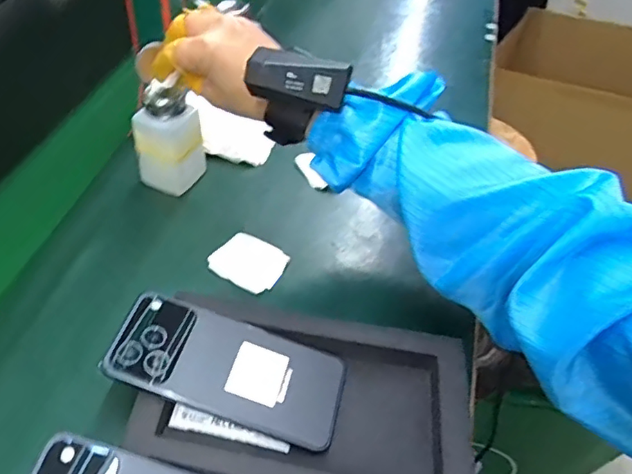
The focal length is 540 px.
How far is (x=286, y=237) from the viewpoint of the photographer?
1.635ft

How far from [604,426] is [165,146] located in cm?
40.0

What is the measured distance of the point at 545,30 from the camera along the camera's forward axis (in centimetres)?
128.2

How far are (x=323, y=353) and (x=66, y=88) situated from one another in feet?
3.343

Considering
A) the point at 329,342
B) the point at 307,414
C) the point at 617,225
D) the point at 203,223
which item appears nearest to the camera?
the point at 617,225

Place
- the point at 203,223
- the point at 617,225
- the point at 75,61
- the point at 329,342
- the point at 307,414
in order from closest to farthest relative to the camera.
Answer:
the point at 617,225, the point at 307,414, the point at 329,342, the point at 203,223, the point at 75,61

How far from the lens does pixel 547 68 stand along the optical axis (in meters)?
1.296

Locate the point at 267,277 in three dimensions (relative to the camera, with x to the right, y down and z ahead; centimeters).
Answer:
(-4.4, 3.6, 46.6)

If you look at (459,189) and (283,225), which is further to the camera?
(283,225)

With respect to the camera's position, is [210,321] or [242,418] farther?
[210,321]

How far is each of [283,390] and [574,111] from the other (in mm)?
986

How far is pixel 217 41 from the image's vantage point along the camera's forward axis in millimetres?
405

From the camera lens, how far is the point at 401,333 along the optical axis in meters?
0.408

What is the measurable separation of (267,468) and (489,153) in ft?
0.830

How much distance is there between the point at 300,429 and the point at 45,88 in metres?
1.060

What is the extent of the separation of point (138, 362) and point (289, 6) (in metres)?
0.989

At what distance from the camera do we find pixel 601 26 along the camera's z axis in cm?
129.8

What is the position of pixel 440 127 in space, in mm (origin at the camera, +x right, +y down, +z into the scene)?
(82, -73, 389)

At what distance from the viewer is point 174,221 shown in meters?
0.523

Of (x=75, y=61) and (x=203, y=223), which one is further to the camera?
(x=75, y=61)

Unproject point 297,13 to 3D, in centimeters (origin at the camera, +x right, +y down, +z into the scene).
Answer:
(-4.7, -46.6, 117.4)

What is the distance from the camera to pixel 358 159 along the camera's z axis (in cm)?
39.9

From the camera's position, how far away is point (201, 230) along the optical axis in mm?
520
